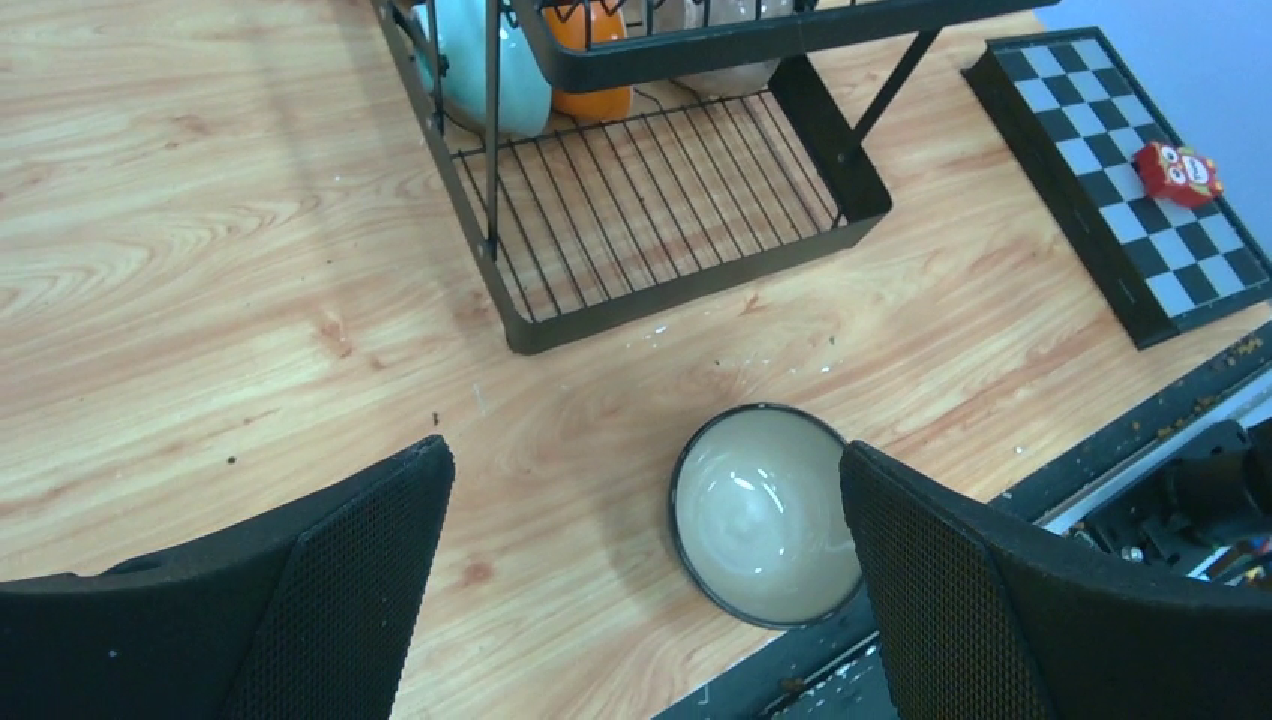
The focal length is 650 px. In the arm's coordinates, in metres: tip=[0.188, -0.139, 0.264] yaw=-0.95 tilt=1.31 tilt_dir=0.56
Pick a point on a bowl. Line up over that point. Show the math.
Bowl: pixel (761, 536)
Going straight down, the gripper lands at: (549, 573)
Offset right in the picture ≈ 0.129 m
Offset up in the picture ≈ 0.027 m
Picture right, in the arm's axes = (cos(yaw), sin(yaw)) = (cos(-0.95), sin(-0.95)) = (0.582, -0.813)
Picture up, in the arm's axes = (-sin(yaw), cos(yaw)) = (0.813, 0.582)
Move = offset right × picture right + offset up × picture up = 0.129 × (0.582, -0.813) + 0.027 × (0.813, 0.582) = (0.097, -0.089) m
New position = tip + move = (0.188, -0.139) + (0.097, -0.089) = (0.285, -0.228) m
Distance to move = √(0.097² + (-0.089)²) = 0.132 m
Lined up to begin with (within 0.02 m)? 0.132 ≥ 0.02, so no
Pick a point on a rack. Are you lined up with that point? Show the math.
Rack: pixel (629, 213)
Going straight down, the gripper lands at: (549, 573)
Offset right in the picture ≈ 0.037 m
Offset up in the picture ≈ 0.259 m
Picture right, in the arm's axes = (cos(yaw), sin(yaw)) = (cos(-0.95), sin(-0.95)) = (0.582, -0.813)
Picture up, in the arm's axes = (-sin(yaw), cos(yaw)) = (0.813, 0.582)
Move = offset right × picture right + offset up × picture up = 0.037 × (0.582, -0.813) + 0.259 × (0.813, 0.582) = (0.232, 0.121) m
New position = tip + move = (0.188, -0.139) + (0.232, 0.121) = (0.420, -0.018) m
Distance to move = √(0.232² + 0.121²) = 0.262 m
Lined up (within 0.02 m)? 0.262 ≥ 0.02, so no
